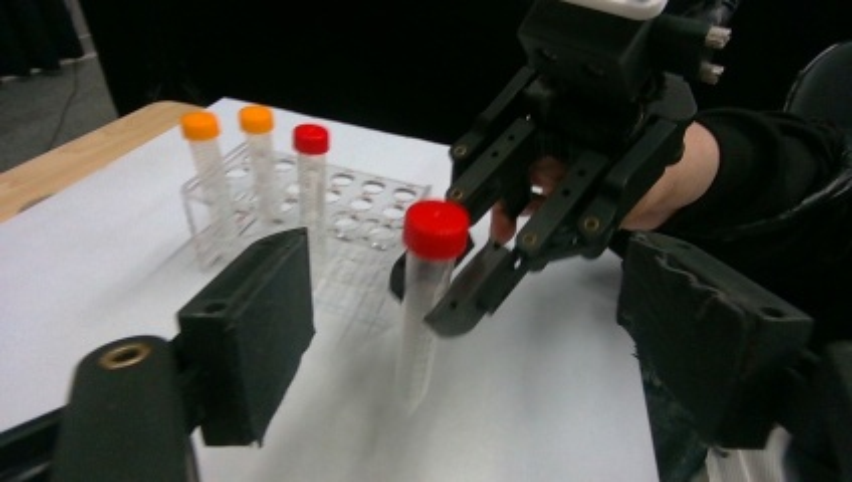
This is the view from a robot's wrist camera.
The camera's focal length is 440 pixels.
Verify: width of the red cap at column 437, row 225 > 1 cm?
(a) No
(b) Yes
b

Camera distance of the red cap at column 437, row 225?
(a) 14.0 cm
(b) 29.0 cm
a

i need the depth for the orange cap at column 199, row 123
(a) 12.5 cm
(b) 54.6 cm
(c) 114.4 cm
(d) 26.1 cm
d

